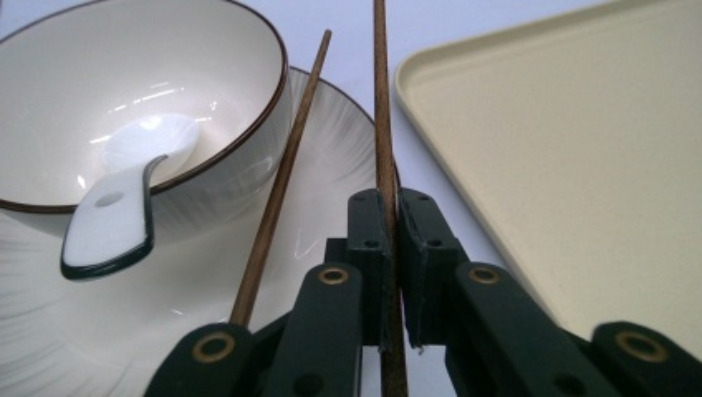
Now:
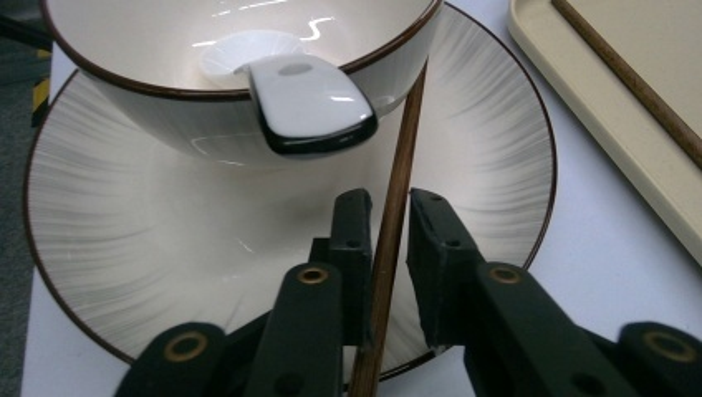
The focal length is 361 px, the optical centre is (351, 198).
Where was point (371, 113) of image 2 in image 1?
[144, 243]
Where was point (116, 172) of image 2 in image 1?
[23, 256]
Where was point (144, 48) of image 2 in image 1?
[40, 150]
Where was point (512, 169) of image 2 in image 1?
hidden
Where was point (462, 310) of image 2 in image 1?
on the gripper
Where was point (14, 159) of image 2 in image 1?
out of view
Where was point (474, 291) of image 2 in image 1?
on the gripper
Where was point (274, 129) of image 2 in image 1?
[62, 265]
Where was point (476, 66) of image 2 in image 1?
[353, 136]
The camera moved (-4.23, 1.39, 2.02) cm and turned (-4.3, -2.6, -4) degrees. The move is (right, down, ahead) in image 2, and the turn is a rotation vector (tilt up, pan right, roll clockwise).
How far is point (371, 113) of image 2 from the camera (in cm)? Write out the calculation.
Match in image 1: (144, 243)
Lens distortion: small
With the camera's turn undone = (144, 243) rotated by (4.3, 2.6, 4) degrees = (165, 201)
Shift in x = 165 − 371 = -206 px
Pixels from centre = 165 − 351 = -186 px
Depth = (focal length × move right − pixels from centre × move ahead) / shift = (361 × (-4.23) − (-186) × 2.02) / (-206) = (-1527.03 − (-375.72)) / (-206) = -1151.31 / (-206) = 5.6 cm
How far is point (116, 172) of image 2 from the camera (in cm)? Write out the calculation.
Match in image 1: (23, 256)
Lens distortion: small
With the camera's turn undone = (23, 256) rotated by (4.3, 2.6, 4) degrees = (52, 205)
Shift in x = 52 − 116 = -64 px
Pixels from centre = 52 − 351 = -299 px
Depth = (focal length × move right − pixels from centre × move ahead) / shift = (361 × (-4.23) − (-299) × 2.02) / (-64) = (-1527.03 − (-603.98)) / (-64) = -923.05 / (-64) = 14.4 cm
